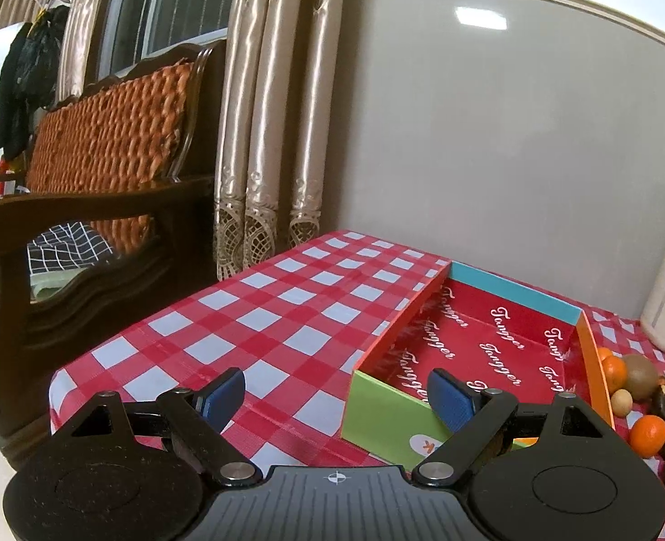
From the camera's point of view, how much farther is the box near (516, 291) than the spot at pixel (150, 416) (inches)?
approximately 9.8in
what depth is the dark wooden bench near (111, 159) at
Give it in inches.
approximately 29.3in
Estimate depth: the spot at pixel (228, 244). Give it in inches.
approximately 24.2in
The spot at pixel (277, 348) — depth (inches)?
approximately 10.9in
